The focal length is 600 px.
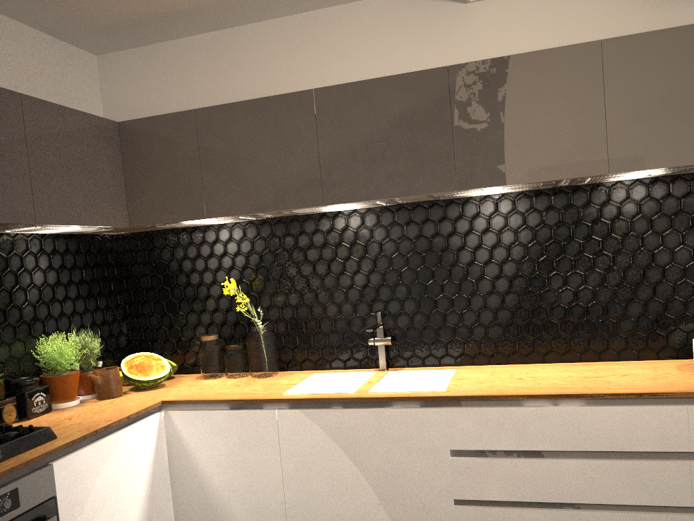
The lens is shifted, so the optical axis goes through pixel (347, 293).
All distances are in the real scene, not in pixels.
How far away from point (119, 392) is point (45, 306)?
1.80 ft

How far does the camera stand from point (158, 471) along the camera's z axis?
271 cm

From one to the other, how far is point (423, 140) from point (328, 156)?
0.44 metres

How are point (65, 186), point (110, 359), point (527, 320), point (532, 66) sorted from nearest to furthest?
point (532, 66), point (65, 186), point (527, 320), point (110, 359)

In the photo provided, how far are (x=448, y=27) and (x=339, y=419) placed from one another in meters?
1.90

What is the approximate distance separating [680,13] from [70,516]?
3.20 m

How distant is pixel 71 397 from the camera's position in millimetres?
2809

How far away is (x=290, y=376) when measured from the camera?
3070 mm

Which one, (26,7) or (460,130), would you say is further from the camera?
(26,7)

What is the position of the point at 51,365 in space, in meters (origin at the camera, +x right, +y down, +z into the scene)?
(-1.38, 0.34, 2.81)

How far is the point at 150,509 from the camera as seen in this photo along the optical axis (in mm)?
2631

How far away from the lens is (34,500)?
2.03 m

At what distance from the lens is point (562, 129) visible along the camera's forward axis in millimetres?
2429

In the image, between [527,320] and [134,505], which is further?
[527,320]

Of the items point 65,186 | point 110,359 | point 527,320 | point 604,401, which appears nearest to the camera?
point 604,401

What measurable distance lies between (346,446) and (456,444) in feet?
1.51

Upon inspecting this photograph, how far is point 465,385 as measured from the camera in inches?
100

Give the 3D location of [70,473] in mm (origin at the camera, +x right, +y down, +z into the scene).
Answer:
(-1011, 656, 2193)

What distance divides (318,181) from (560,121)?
106 cm

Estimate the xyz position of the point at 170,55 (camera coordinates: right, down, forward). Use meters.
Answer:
(-0.96, -1.30, 3.28)

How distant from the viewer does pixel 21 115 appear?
7.89ft

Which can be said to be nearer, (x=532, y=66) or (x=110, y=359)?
(x=532, y=66)

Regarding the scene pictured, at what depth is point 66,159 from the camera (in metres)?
2.63
